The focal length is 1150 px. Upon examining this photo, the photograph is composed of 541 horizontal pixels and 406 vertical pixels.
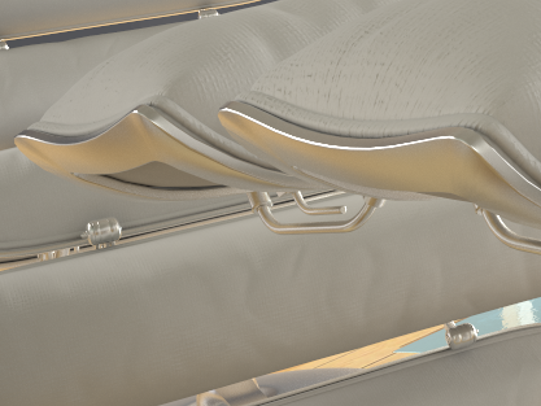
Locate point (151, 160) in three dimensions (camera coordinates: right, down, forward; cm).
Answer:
(-5, -2, 45)

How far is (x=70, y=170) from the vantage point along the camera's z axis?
510 mm

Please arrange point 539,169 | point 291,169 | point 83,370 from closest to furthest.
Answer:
point 539,169 < point 291,169 < point 83,370

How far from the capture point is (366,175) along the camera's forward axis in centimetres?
34

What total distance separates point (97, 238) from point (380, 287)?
225 mm

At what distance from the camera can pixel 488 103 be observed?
302mm

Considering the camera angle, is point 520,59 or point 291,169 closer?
point 520,59

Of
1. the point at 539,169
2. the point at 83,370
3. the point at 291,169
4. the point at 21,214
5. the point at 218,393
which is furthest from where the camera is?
the point at 218,393

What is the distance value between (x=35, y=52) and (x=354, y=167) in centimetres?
118

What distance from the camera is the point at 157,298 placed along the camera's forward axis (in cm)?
87

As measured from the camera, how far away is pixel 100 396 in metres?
0.86

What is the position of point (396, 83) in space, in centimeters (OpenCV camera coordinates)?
(4, -3, 33)

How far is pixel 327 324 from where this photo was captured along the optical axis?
91 cm

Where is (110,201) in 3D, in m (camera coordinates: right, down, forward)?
(-0.13, 0.00, 0.95)

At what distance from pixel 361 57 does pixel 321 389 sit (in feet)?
2.19

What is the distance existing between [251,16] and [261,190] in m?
0.08

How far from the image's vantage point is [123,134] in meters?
0.45

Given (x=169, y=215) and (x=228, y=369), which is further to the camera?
(x=169, y=215)

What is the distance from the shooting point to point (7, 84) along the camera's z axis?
143 centimetres

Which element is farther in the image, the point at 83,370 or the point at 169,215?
the point at 169,215

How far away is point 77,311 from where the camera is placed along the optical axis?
855mm

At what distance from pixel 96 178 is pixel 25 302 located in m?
0.35

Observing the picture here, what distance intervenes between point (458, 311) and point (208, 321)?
217 mm
